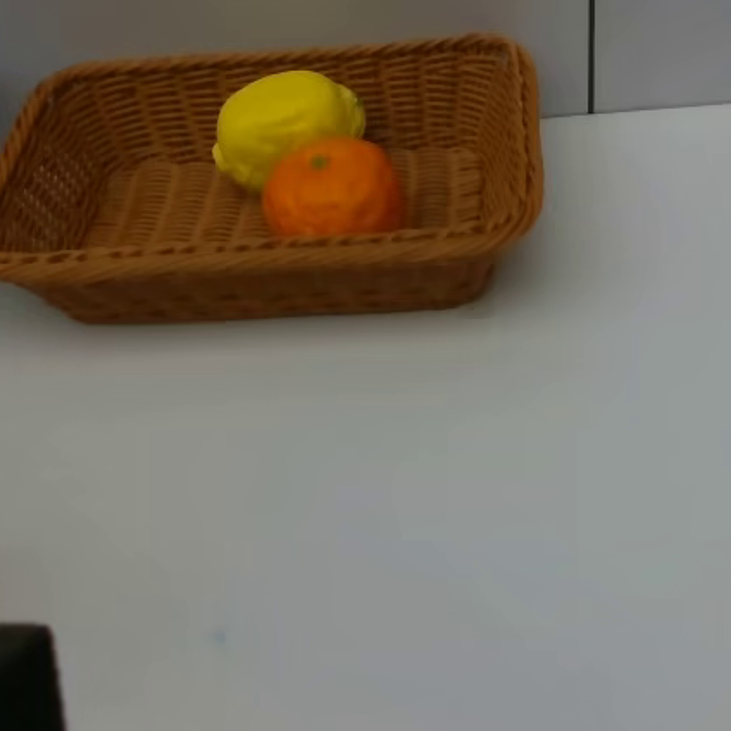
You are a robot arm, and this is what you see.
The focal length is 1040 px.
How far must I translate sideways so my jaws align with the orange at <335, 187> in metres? left by 0.059
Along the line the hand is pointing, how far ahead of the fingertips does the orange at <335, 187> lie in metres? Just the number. 0.434
